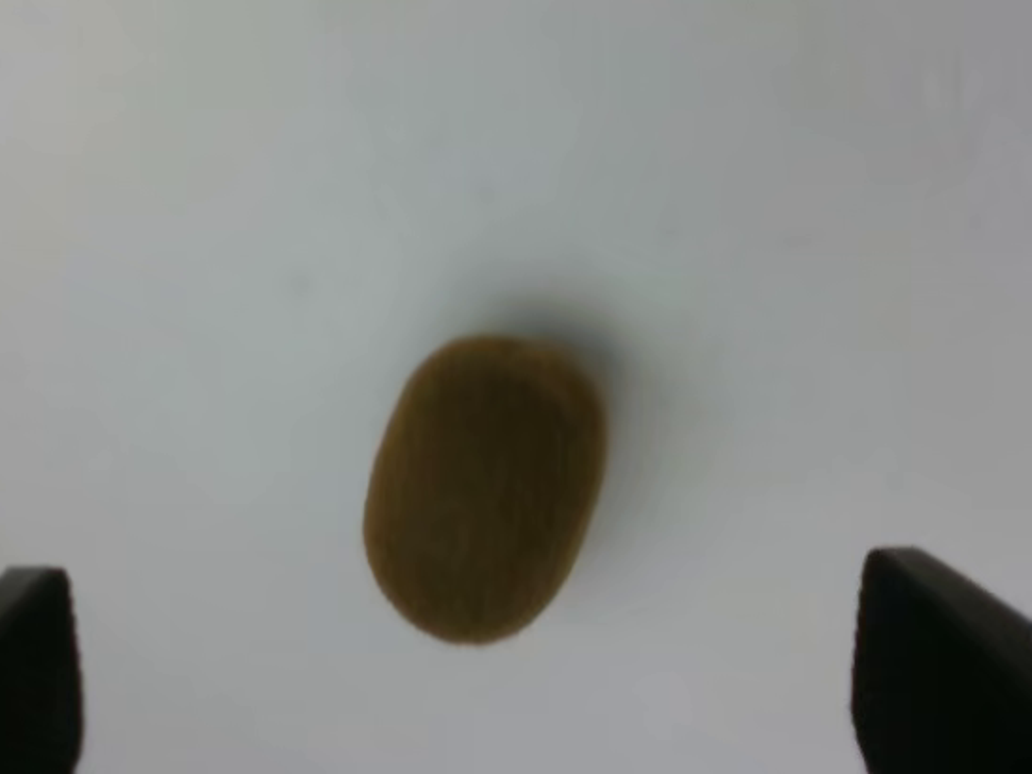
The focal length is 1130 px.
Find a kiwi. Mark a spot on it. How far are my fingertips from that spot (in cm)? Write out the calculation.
Where the fingertips would meet: at (468, 620), depth ~ 12.0 cm
Kiwi: at (485, 487), depth ~ 24.8 cm
Ahead = object depth - fingertip depth = 24.8 - 12.0 = 12.8 cm
Right of the fingertips ~ 0.9 cm
Down from the fingertips ~ 0.4 cm
Distance = sqrt(ahead**2 + right**2 + down**2) = sqrt(12.8**2 + 0.9**2 + 0.4**2) = 12.8 cm
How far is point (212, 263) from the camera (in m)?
0.30
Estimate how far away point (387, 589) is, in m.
0.26
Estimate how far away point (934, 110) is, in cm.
26.7
